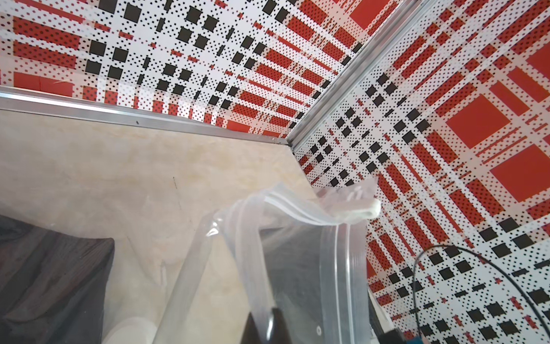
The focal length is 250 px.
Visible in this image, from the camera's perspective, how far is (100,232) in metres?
0.28

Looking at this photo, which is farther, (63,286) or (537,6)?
(537,6)

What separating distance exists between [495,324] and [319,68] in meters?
0.59

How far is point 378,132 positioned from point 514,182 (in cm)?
25.5

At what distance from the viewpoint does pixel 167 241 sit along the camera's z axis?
1.077ft

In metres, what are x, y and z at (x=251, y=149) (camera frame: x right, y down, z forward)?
(-0.055, -0.047, 0.574)

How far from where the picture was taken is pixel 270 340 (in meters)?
0.07

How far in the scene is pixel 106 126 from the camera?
14.56 inches

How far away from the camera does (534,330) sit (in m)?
0.44

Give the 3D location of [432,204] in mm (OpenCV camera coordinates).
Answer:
(329, 65, 543)

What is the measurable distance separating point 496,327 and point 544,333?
0.06 m

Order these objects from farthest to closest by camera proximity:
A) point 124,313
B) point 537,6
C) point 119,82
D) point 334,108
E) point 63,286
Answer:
point 334,108 → point 537,6 → point 119,82 → point 124,313 → point 63,286

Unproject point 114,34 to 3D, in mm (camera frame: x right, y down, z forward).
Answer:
(-233, -187, 360)

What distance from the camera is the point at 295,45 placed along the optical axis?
522mm

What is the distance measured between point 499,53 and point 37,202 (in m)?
0.74

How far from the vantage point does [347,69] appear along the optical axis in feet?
2.09

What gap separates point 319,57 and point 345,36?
6.7 centimetres

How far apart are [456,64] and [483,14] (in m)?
0.09

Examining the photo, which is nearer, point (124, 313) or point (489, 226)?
point (124, 313)

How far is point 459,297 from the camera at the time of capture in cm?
50.9

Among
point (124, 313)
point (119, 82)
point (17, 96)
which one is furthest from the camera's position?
point (119, 82)

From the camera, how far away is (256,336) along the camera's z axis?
0.08 m

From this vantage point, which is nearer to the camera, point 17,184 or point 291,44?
point 17,184
